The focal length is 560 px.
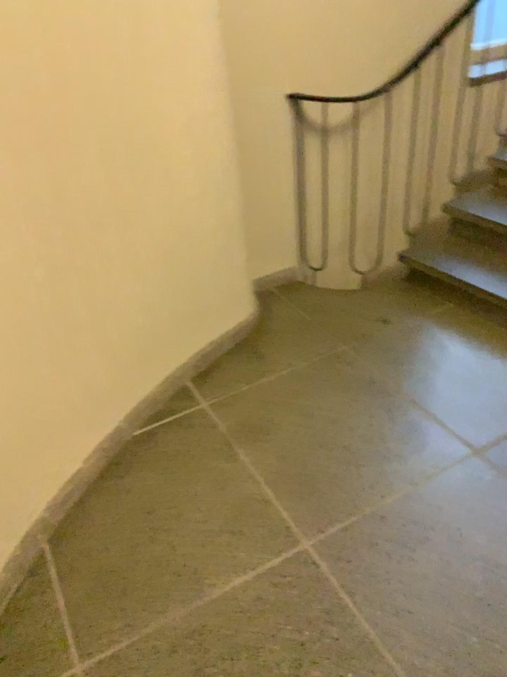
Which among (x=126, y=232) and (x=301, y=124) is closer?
(x=126, y=232)

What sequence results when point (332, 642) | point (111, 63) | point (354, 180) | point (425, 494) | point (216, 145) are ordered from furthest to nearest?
point (354, 180)
point (216, 145)
point (425, 494)
point (111, 63)
point (332, 642)

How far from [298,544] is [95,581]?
589 millimetres

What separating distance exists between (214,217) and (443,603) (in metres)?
1.48

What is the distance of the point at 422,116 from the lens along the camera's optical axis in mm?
2840

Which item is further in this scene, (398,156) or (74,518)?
(398,156)

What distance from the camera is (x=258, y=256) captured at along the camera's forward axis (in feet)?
8.90

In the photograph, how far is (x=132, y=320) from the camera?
1935mm

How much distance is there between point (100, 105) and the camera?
1589 mm

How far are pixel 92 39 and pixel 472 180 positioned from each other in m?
2.47

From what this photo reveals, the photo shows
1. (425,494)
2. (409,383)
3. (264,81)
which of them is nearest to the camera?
(425,494)

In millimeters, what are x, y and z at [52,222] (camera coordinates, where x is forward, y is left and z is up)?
(1526, 547, 299)

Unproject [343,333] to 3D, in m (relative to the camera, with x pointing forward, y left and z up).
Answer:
(2.52, -0.41, -0.01)

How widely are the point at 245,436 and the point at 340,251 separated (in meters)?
1.33

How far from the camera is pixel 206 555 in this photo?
162 cm

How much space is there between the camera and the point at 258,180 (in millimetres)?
2574

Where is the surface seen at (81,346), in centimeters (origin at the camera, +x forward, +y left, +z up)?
(173, 53, -5)

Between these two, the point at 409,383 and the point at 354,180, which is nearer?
the point at 409,383

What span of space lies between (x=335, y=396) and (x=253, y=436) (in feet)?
1.22

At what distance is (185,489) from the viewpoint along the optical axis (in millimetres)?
1833

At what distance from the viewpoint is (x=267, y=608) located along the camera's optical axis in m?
1.47

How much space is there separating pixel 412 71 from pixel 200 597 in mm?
2454

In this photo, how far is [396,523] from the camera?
5.46 feet
